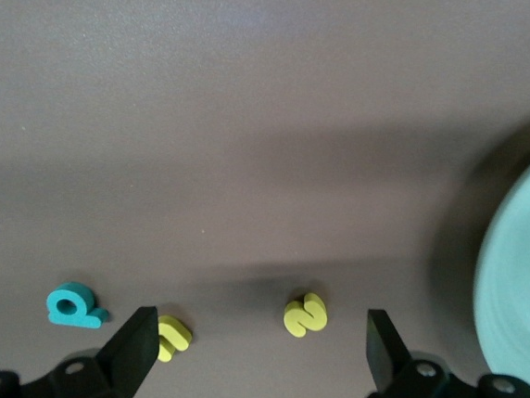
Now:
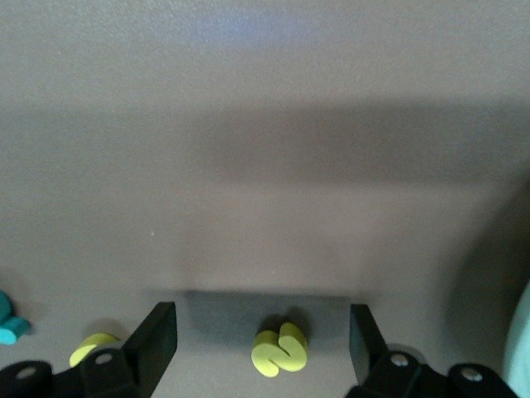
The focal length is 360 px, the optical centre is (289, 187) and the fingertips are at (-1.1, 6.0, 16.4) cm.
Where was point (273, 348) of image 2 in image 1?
[300, 312]
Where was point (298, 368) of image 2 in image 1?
[321, 327]
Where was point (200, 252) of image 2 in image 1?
[240, 242]
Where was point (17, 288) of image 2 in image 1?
[99, 284]
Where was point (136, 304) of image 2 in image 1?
[193, 288]
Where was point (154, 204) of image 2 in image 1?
[203, 208]
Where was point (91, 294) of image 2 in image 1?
[156, 284]
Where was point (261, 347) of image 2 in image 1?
[291, 312]
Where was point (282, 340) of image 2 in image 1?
[306, 305]
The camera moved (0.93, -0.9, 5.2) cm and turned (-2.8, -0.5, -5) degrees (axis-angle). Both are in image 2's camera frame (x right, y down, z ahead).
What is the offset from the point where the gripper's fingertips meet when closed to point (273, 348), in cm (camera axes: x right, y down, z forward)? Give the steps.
Match in image 1: (300, 312)
Lens distortion: small
Without the rotation = (300, 312) rotated by (2.8, 0.5, 5) degrees = (293, 293)
Parallax in y = 293 - 348 = -55 px
Pixels from centre = 293 - 187 = 106 px
Depth = (focal length * move down - pixels from centre * move ahead) / parallax = (360 * (-0.9) - 106 * 5.2) / (-55) = (-324 - 551.2) / (-55) = -875.2 / (-55) = 15.9 cm
Right of the camera = (x - centre x) * depth / focal length = (273 - 289) * 15.9 / 360 = -0.7 cm
Down from the camera = (y - centre y) * depth / focal length = (348 - 187) * 15.9 / 360 = 7.1 cm
Offset = (right, down, depth) - fingertips = (-0.7, 7.1, 15.9) - (-1.1, 6.0, 16.4) = (0.4, 1.1, -0.5) cm
Between the fingers? maybe
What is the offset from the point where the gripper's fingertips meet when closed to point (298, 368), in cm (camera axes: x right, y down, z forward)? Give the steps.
Match in image 1: (321, 327)
Lens distortion: small
Without the rotation = (321, 327) rotated by (2.8, 0.5, 5) degrees = (312, 310)
Parallax in y = 310 - 368 = -58 px
Pixels from centre = 310 - 187 = 123 px
Depth = (focal length * move down - pixels from centre * move ahead) / parallax = (360 * (-0.9) - 123 * 5.2) / (-58) = (-324 - 639.6) / (-58) = -963.6 / (-58) = 16.6 cm
Right of the camera: about 0.4 cm
Down from the camera: about 8.5 cm
Offset = (right, down, depth) - fingertips = (0.4, 8.5, 16.6) - (-1.1, 6.0, 16.4) = (1.5, 2.5, 0.2) cm
Between the fingers? no
